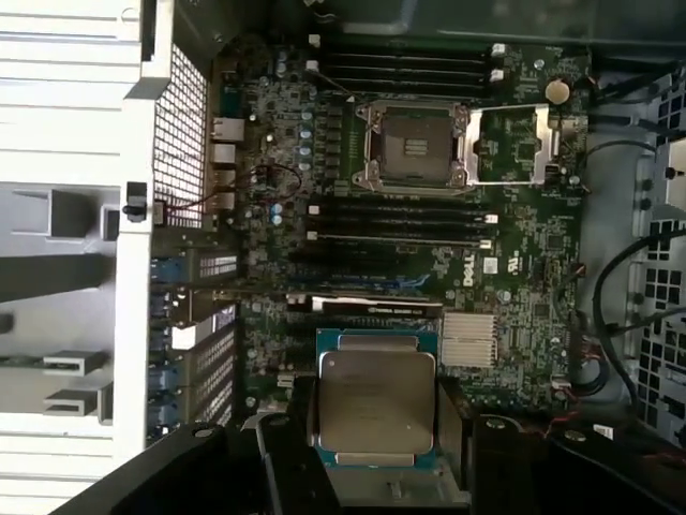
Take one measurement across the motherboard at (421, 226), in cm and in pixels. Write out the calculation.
Real span: about 29.5 cm
Edge pixels: (227, 226), (579, 226)
Span in the image = 579 - 227 = 352 px
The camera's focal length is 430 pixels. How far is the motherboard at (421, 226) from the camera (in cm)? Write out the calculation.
Distance = focal length * real span / span in the image = 430 * 29.5 / 352 = 36.0 cm
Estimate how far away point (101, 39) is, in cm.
37.3
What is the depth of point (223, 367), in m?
0.32
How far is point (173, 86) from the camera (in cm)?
25.3
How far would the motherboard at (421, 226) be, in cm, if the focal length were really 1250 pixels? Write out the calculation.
Distance = focal length * real span / span in the image = 1250 * 29.5 / 352 = 104.8 cm
